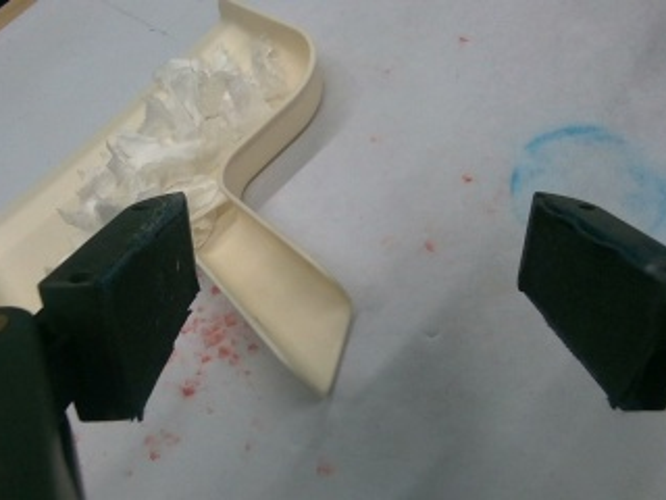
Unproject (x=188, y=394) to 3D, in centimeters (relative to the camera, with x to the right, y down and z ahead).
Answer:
(-4.8, 4.8, 14.9)

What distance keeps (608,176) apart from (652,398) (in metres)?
0.091

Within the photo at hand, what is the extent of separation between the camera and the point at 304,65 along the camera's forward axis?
7.92 inches

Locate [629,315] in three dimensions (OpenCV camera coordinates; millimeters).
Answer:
(49, 11, 74)

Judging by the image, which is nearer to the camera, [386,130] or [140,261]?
[140,261]

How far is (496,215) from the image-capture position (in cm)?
14.8

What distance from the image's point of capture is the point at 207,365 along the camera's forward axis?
0.500 feet

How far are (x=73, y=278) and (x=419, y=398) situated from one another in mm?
95

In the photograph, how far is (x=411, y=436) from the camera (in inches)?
4.91

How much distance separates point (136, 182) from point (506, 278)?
0.135 m

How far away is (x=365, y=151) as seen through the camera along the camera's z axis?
176 mm

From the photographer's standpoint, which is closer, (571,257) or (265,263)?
(571,257)

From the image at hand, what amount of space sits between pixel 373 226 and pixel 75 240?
13.2 centimetres

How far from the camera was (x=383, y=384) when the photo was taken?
0.437ft

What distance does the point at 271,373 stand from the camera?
0.475 ft

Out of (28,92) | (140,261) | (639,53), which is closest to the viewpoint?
(140,261)

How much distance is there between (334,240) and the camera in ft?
0.529

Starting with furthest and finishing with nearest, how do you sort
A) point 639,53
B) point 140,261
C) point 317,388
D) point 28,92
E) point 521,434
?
1. point 28,92
2. point 639,53
3. point 317,388
4. point 521,434
5. point 140,261

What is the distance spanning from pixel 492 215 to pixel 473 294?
0.029 metres

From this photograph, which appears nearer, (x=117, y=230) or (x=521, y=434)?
(x=117, y=230)

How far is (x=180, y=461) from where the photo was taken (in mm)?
140

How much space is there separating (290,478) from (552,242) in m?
0.095

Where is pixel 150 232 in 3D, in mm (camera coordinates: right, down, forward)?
(-35, -3, 87)
